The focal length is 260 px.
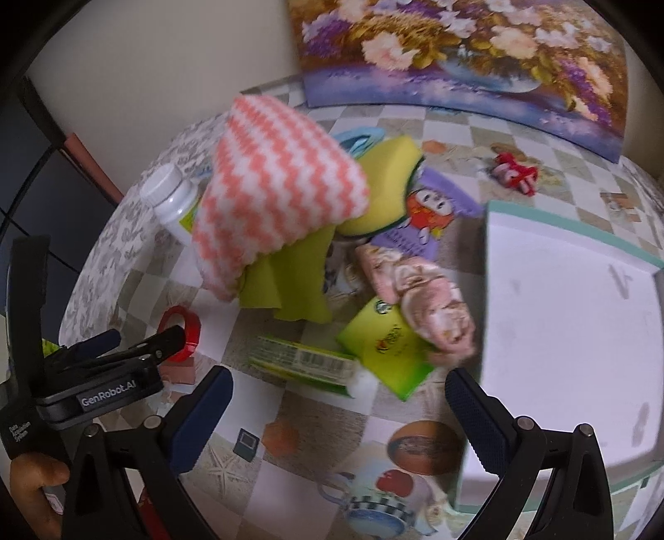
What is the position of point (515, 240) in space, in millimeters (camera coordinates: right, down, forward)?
(160, -46, 184)

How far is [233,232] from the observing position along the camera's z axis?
11.9 centimetres

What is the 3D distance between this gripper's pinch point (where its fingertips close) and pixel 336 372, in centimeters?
0.8

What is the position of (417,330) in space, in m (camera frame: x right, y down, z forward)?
(0.047, 0.022, 0.142)

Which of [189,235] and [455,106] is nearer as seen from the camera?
[189,235]

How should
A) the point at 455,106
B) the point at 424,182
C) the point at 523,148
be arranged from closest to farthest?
the point at 424,182 < the point at 523,148 < the point at 455,106

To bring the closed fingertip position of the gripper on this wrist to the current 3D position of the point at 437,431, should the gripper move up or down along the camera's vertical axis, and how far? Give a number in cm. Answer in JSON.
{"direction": "down", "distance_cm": 5.8}

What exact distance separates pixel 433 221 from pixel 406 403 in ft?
0.43

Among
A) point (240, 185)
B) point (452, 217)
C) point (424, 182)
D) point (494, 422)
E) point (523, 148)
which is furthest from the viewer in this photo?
point (523, 148)

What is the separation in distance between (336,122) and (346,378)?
364mm

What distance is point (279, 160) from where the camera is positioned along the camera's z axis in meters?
0.13

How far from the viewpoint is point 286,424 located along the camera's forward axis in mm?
170

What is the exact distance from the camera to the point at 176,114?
1.702 feet

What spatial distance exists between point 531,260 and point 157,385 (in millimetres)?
290

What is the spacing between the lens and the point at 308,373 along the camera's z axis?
0.14 metres

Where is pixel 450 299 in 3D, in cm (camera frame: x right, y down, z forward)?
(7.1, 0.4, 14.8)

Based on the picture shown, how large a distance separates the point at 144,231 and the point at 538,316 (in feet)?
1.75

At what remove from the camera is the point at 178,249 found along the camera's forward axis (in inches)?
11.24

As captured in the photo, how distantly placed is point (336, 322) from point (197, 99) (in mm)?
723

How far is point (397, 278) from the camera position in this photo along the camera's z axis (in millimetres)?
160

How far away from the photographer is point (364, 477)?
0.14m

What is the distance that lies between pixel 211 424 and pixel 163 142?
982 millimetres

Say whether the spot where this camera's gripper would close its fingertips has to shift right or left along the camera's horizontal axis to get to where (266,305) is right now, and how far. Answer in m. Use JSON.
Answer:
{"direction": "left", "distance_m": 0.038}

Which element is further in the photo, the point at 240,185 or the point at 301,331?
the point at 301,331

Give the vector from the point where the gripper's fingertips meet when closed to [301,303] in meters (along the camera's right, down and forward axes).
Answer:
(-0.024, -0.029, 0.036)

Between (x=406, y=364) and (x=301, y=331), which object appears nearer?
(x=406, y=364)

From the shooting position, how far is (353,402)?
168 millimetres
